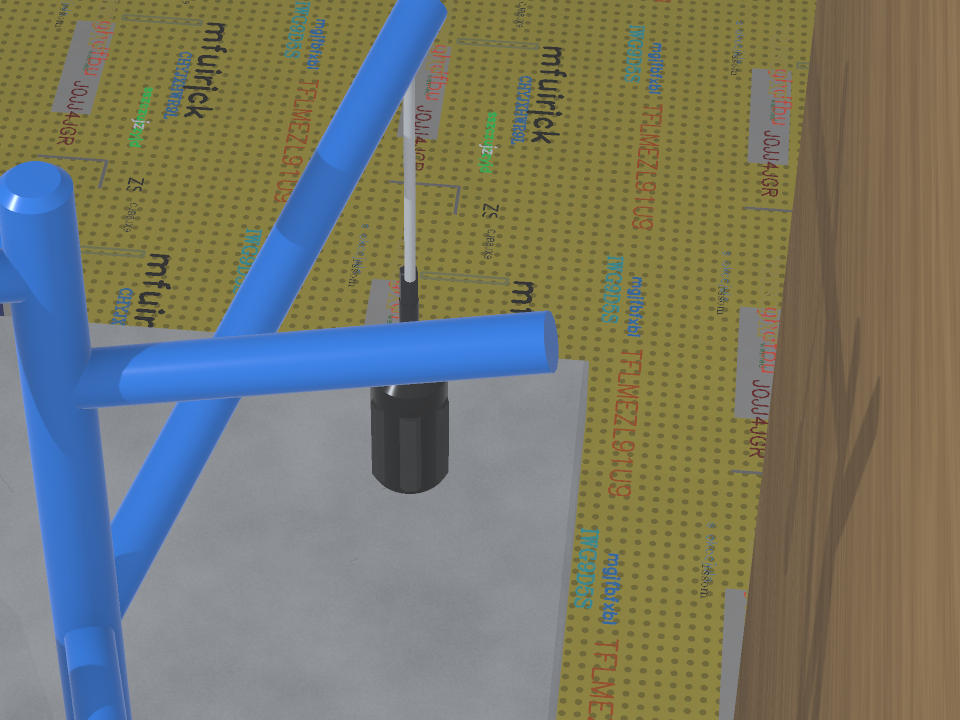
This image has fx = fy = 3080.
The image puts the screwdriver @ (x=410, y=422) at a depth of 76.9 cm.
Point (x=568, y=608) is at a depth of 222.4 cm.
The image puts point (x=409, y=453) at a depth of 77.7 cm.
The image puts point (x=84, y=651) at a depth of 61.1 cm.
